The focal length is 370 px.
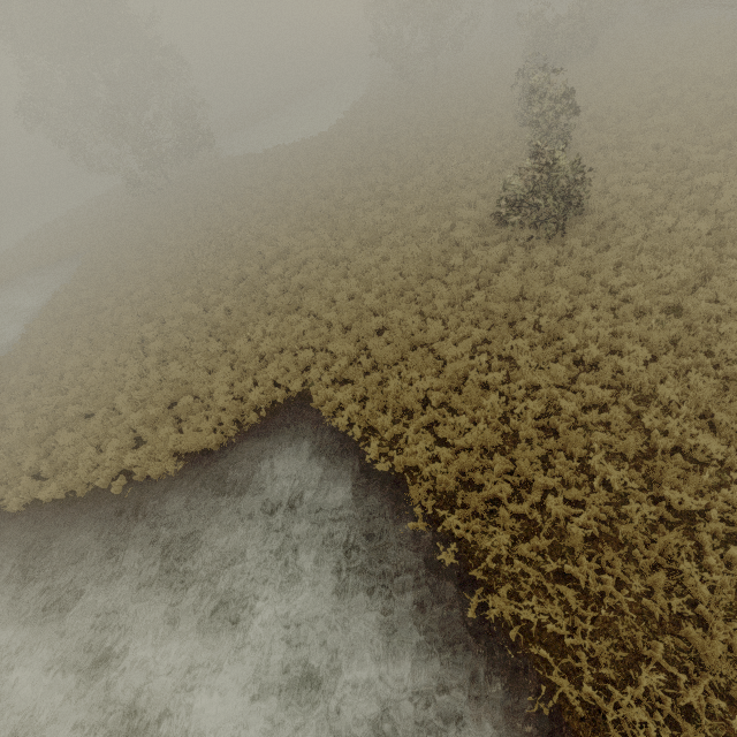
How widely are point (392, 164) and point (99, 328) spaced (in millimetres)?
19767

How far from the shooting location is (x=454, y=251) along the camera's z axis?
1436 cm

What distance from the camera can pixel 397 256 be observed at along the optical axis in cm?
1605

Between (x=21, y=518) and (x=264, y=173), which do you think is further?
(x=264, y=173)

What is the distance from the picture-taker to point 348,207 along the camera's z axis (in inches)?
821

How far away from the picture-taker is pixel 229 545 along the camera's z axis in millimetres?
9258

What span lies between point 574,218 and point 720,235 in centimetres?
425

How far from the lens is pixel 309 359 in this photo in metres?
12.8

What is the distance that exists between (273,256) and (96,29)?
98.9ft

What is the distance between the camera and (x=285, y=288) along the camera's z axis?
17.3m

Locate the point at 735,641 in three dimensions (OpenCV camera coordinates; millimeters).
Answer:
(5435, 4053, 5461)

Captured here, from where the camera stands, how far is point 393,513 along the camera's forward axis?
855 centimetres

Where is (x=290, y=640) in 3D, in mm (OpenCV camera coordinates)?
(-1581, 5540, 7496)

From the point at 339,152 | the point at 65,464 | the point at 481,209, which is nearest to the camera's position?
the point at 65,464

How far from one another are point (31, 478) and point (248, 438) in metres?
8.54

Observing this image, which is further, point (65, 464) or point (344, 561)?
point (65, 464)

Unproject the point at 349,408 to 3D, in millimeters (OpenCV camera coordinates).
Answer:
(-535, 1119, 10383)

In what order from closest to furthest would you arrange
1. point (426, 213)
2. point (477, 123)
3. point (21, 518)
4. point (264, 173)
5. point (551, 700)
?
point (551, 700), point (21, 518), point (426, 213), point (477, 123), point (264, 173)

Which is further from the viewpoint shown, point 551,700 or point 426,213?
point 426,213
